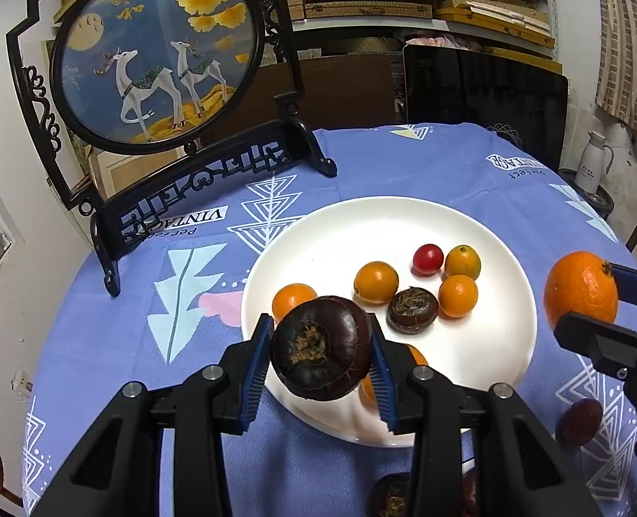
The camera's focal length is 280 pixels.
Depth reading at pixel (207, 35)? I need it in millimetres. Leave out the unit.
Answer:
251
nearer the camera? pixel (434, 236) or pixel (314, 315)
Answer:
pixel (314, 315)
how far away is pixel (265, 193) from the camera in this shot
I need it in millimetres. Leave out the unit.
Answer:
409
Nearer to camera: pixel (364, 339), or pixel (466, 373)?
Answer:
pixel (364, 339)
How far is pixel (387, 343) from me, looking through this camera? I need it in millimetres. Leave out the unit.
Answer:
95
